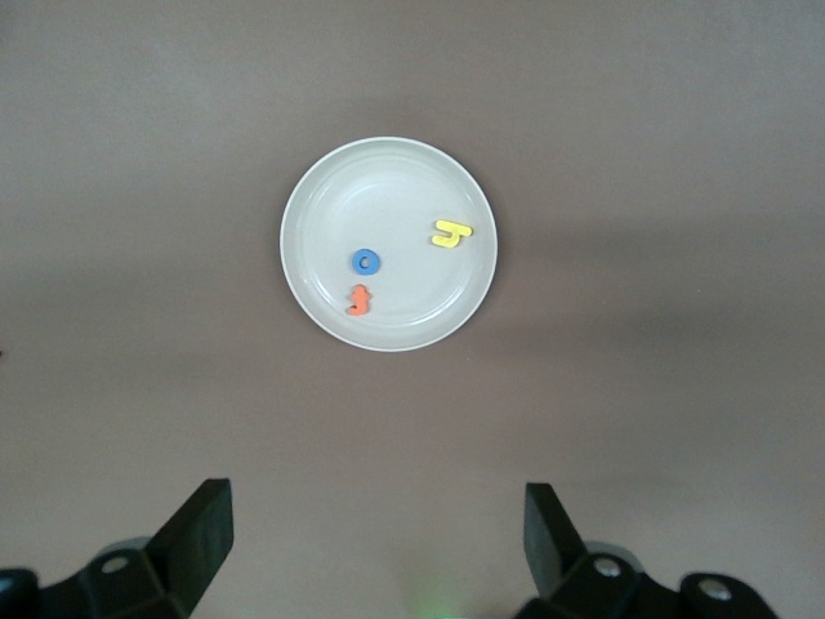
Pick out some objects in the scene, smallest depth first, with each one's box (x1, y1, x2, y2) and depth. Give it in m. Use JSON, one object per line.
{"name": "white plate", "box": [280, 137, 498, 351], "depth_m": 0.474}
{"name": "blue letter o", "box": [352, 249, 380, 276], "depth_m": 0.476}
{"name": "orange letter", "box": [348, 285, 371, 316], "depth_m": 0.483}

